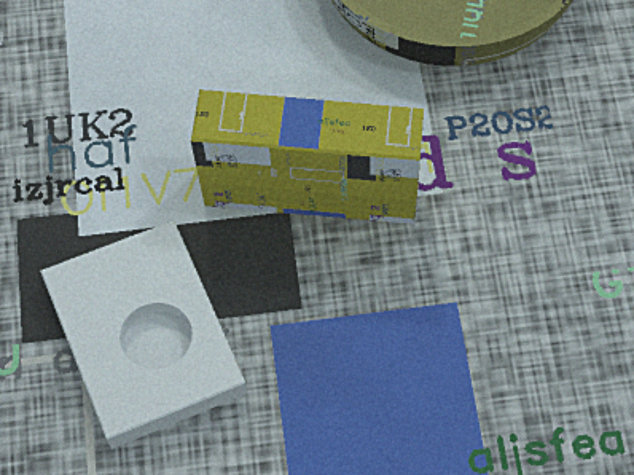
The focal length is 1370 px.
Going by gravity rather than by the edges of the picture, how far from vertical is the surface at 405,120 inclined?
90°.

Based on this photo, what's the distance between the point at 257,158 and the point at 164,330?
6.1cm.

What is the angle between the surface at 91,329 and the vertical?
90°.

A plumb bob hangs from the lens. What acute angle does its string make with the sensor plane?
63°.

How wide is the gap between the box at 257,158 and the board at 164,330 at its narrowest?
1.3cm.

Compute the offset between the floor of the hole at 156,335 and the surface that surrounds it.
0.7cm.

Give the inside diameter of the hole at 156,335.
2.2cm.

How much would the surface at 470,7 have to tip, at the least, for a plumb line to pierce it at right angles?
0°.

